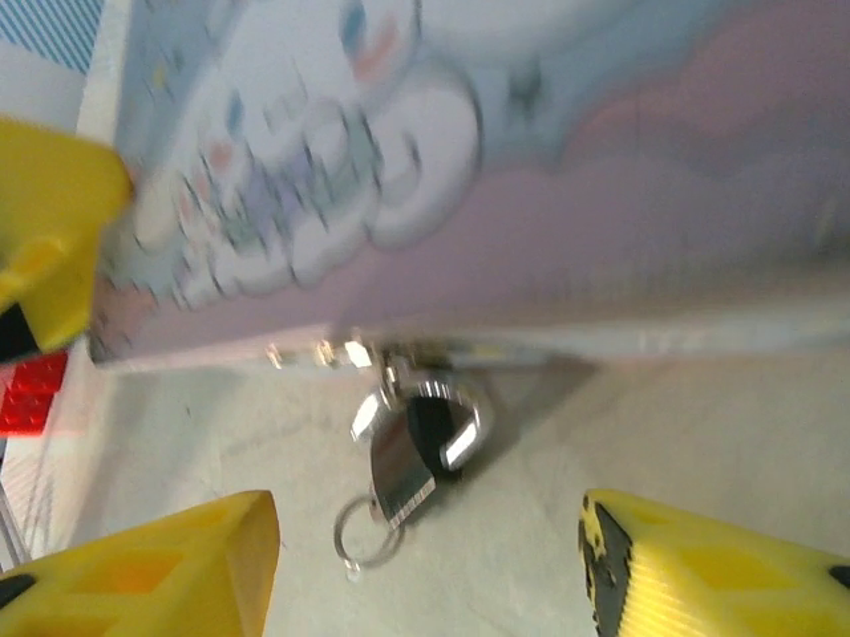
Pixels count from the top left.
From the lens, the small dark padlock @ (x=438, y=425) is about 13 centimetres away.
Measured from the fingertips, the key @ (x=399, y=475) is 4 centimetres away.
